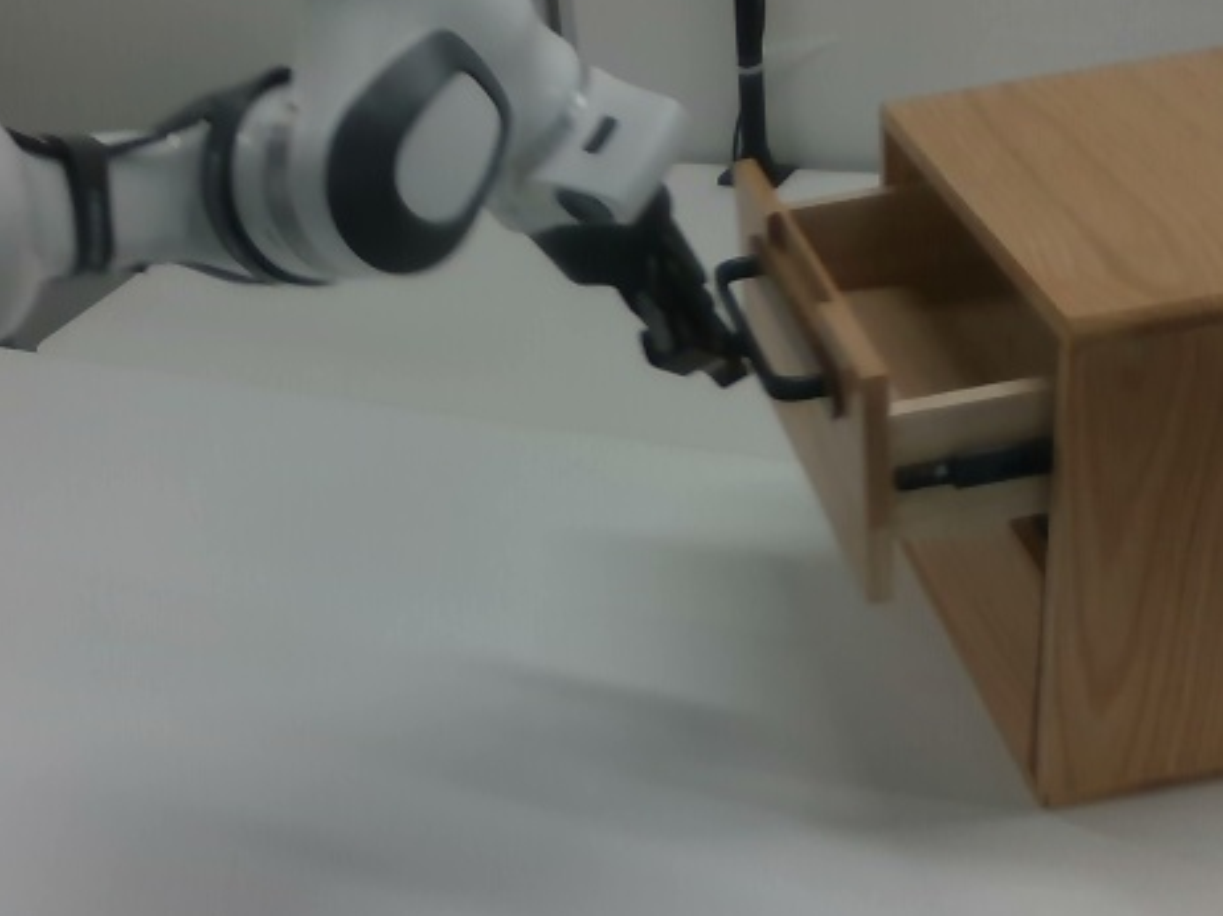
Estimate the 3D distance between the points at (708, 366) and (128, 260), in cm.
34.5
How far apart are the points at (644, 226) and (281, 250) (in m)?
0.202
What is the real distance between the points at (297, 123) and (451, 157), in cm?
7.1
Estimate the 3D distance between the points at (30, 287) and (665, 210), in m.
0.369
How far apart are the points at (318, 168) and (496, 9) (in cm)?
12.2
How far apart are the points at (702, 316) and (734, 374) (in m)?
0.051
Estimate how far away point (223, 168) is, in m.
0.767
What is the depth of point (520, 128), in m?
0.788
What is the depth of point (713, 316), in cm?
95.2
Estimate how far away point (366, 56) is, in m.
0.723
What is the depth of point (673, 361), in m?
0.892
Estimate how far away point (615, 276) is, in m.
0.866
